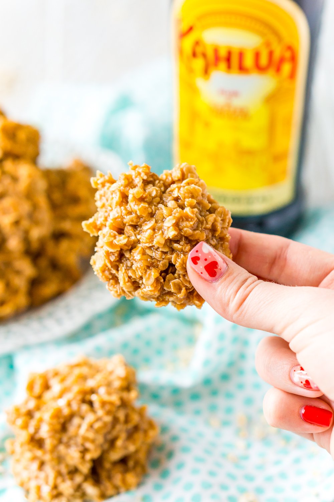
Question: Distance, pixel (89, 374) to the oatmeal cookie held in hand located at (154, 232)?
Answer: roughly 11.9 centimetres

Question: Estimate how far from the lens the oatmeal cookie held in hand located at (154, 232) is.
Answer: That's 32.9 centimetres.

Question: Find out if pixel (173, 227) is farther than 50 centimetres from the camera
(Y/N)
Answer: N

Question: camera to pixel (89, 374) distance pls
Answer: The depth is 41.9 centimetres.

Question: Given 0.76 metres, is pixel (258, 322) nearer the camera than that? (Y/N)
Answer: Y

